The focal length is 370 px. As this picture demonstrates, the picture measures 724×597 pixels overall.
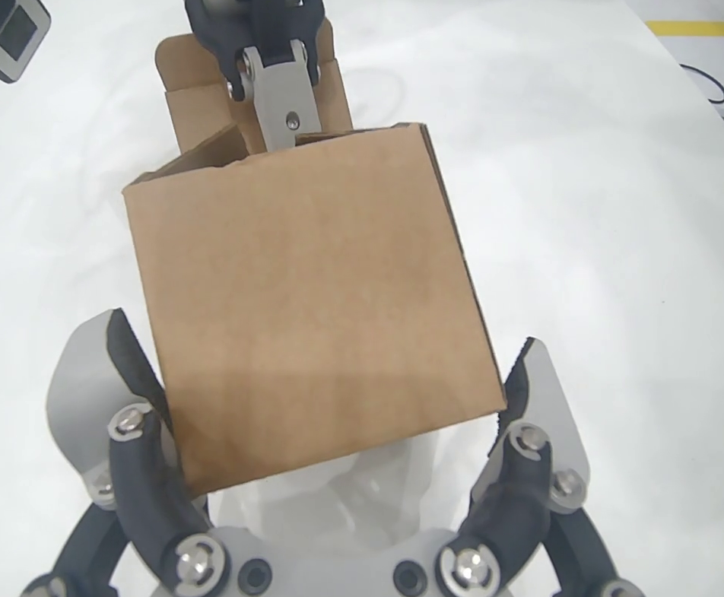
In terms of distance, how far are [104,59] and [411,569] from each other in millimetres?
407

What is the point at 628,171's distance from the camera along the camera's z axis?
0.782 ft

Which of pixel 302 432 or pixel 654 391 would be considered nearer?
pixel 302 432

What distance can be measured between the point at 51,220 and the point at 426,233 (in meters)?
0.241

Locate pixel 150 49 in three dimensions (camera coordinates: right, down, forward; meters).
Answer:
(-0.176, -0.209, 0.295)

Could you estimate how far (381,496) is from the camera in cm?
14.5

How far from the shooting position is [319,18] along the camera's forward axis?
0.463 feet

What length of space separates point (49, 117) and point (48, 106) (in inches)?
0.61

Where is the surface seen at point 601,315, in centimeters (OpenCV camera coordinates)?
(12.2, 0.8, 18.9)

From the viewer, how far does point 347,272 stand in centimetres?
9.5

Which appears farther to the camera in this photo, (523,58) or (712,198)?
(523,58)

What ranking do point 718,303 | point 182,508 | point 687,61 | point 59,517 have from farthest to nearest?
point 687,61
point 718,303
point 59,517
point 182,508

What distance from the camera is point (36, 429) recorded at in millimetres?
153

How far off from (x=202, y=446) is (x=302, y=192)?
2.69 inches

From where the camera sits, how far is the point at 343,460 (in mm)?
152

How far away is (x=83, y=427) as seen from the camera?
0.254 feet

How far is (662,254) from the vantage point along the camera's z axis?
8.20 inches
